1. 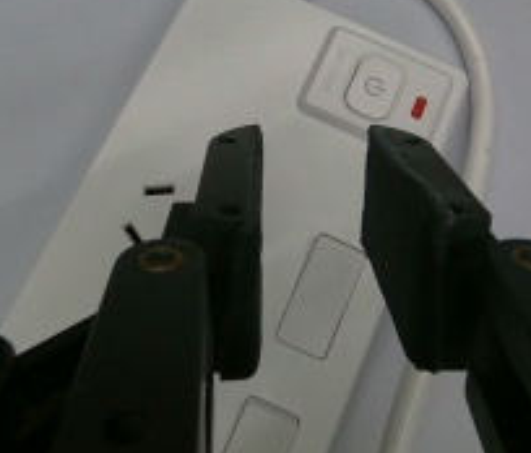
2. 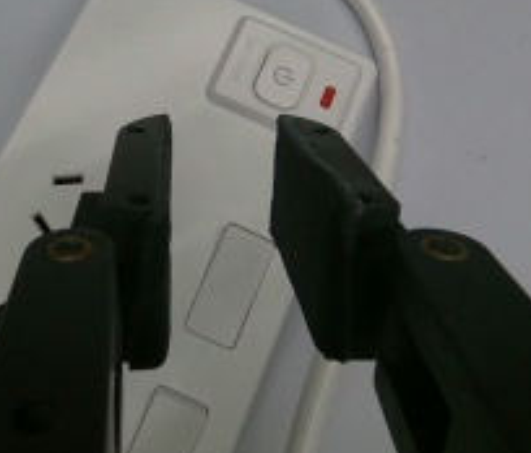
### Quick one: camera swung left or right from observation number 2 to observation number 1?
left

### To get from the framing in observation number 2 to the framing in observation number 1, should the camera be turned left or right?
left

